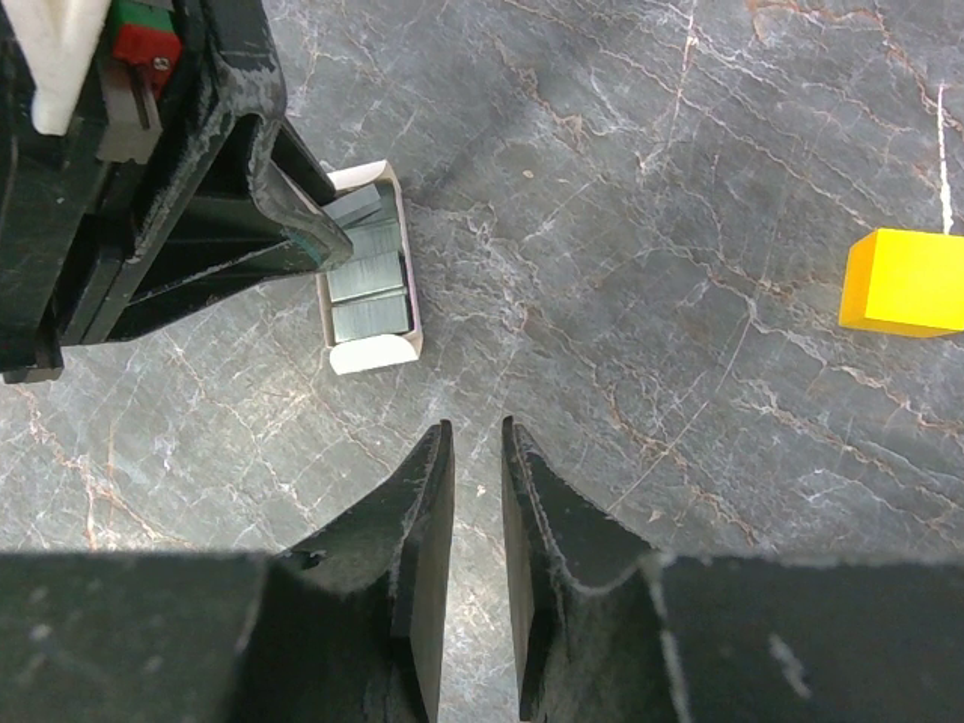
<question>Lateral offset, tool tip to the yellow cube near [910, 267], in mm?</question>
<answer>117 millimetres right</answer>
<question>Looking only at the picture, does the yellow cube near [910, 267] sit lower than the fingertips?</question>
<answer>no</answer>
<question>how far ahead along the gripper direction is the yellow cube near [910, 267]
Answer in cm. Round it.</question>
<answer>~5 centimetres</answer>
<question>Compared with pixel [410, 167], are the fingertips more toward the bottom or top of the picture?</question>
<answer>bottom</answer>
